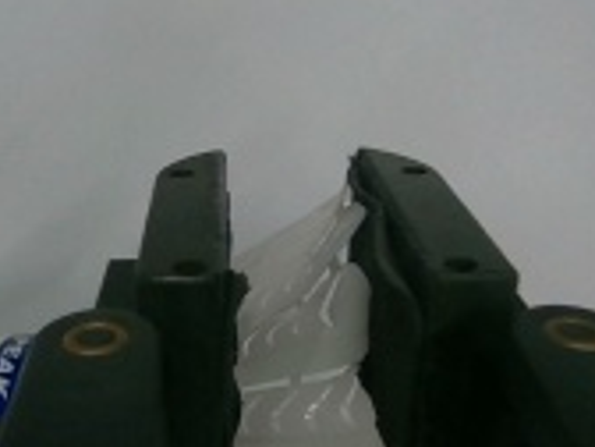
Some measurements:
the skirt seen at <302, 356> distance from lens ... 10.1 cm.
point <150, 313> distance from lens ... 8.1 cm.
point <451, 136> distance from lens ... 16.2 cm.
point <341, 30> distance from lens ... 16.4 cm.
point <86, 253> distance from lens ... 14.3 cm.
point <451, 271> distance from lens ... 8.4 cm.
